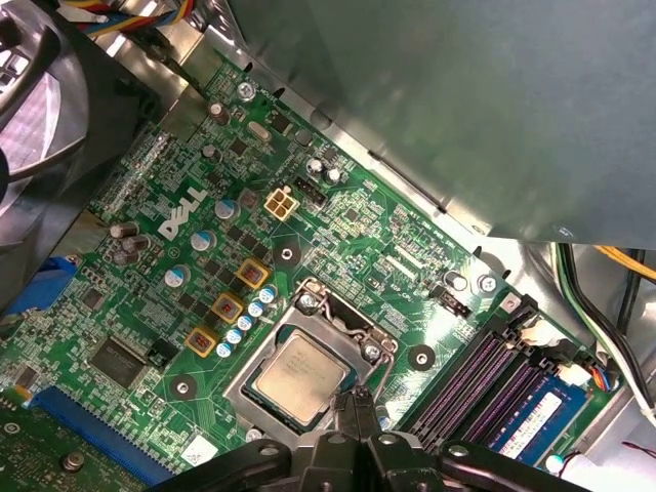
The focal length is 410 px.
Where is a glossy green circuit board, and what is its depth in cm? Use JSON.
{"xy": [367, 245], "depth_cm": 17.7}
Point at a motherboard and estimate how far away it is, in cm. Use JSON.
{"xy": [262, 279], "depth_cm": 16.9}
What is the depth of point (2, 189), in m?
0.090
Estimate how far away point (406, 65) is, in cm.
9.0
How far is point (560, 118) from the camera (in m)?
0.069
